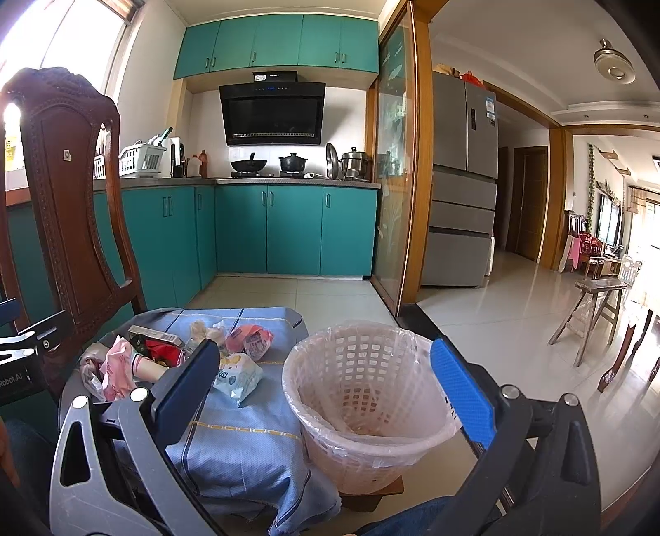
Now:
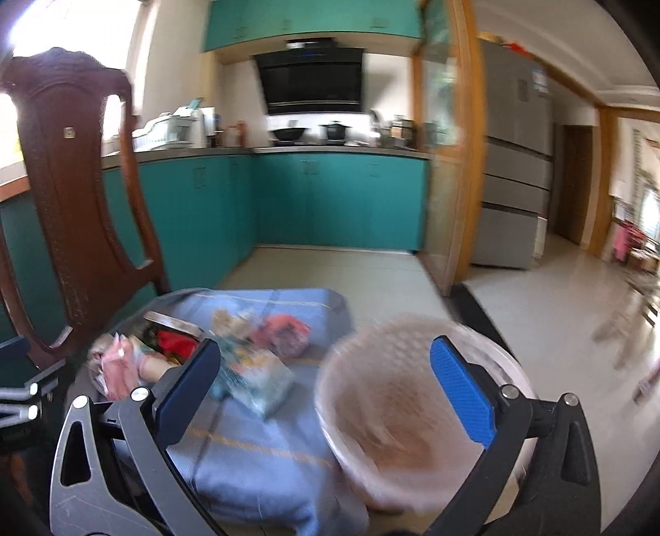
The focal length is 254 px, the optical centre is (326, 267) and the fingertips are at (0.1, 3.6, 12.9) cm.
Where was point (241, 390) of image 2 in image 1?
[223, 383]
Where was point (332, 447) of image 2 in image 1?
[303, 420]
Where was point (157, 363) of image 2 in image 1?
[150, 364]
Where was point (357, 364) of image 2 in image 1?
[315, 363]
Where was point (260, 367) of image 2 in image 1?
[236, 364]
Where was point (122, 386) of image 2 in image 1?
[123, 380]
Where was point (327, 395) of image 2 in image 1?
[293, 381]
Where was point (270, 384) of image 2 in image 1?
[245, 378]
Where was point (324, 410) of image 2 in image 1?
[292, 394]
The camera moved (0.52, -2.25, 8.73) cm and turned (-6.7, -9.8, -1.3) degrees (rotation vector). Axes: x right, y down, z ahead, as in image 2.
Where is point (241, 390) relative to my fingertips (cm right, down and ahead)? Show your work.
In image 1: (223, 383)
Lens distortion: large, but it has little effect on this depth
Without the rotation = (223, 383) rotated by (6.7, 9.8, 1.3) degrees = (272, 342)
Parallax in y = 342 - 390 = -48 px
Pixels from centre = 342 - 267 = 75 px
Depth = (focal length * move down - pixels from centre * move ahead) / parallax = (254 * (-2.25) - 75 * 8.73) / (-48) = (-571.5 - 654.75) / (-48) = -1226.25 / (-48) = 25.5 cm
Right of the camera ~ -9.7 cm
Down from the camera ~ 14.0 cm
Offset = (right, down, depth) - fingertips = (-9.7, 14.0, 25.5) - (0.1, 3.6, 12.9) = (-9.8, 10.4, 12.6) cm
Is that point where the fingertips would close? no
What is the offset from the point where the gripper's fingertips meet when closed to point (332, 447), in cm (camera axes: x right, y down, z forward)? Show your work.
In image 1: (303, 420)
Lens distortion: too large to triangulate
Depth ~ 18.5 cm
Right of the camera ~ 0.5 cm
Down from the camera ~ 16.0 cm
Offset = (right, down, depth) - fingertips = (0.5, 16.0, 18.5) - (0.1, 3.6, 12.9) = (0.4, 12.4, 5.6) cm
Is that point where the fingertips would close? no
